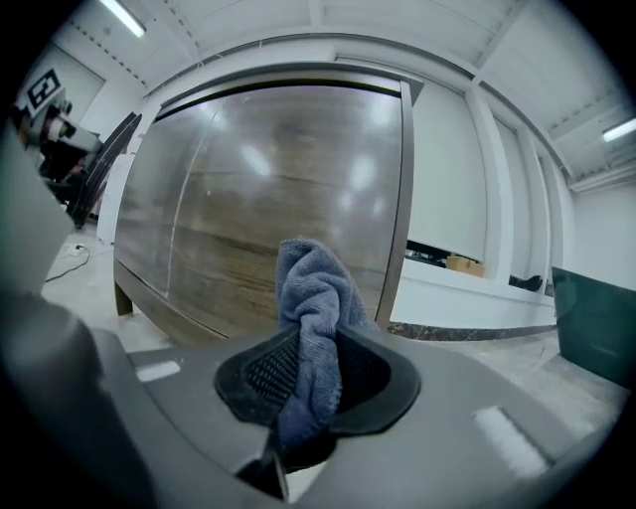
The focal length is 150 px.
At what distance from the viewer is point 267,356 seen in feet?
0.216

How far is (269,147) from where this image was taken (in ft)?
0.645

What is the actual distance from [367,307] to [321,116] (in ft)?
0.970

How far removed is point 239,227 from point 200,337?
222mm

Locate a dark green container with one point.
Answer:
(596, 319)

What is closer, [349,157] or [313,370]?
[313,370]

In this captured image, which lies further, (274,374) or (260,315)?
(260,315)

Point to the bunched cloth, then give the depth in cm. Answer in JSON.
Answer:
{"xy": [313, 293], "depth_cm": 10.4}

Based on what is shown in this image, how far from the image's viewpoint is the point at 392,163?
7.16 inches

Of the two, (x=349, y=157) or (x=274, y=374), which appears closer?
(x=274, y=374)

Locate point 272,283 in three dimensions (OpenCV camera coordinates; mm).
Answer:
(-68, 44, 195)

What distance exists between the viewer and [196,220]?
207 mm

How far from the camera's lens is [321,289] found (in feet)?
0.342

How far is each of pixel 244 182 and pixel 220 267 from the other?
137 millimetres

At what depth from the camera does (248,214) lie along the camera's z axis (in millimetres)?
198

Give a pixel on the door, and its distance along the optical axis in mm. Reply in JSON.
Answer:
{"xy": [259, 199], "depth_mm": 197}

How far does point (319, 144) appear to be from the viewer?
19.0 cm

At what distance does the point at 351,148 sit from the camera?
187mm

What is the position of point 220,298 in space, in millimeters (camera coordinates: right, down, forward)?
(-164, 74, 204)

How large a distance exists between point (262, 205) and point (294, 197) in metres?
0.047
